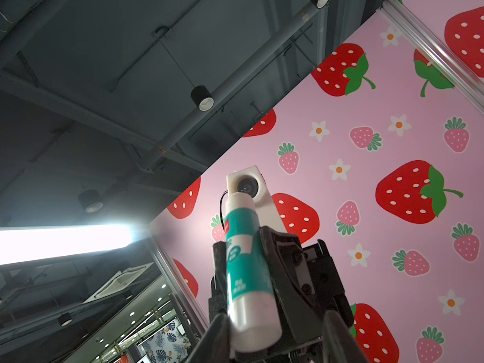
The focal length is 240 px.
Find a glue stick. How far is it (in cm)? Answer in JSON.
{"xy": [251, 303], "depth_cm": 9.7}
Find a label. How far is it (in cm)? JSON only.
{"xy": [249, 278], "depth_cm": 10.4}
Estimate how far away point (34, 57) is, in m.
1.752
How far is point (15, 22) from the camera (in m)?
1.089
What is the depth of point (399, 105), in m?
0.684
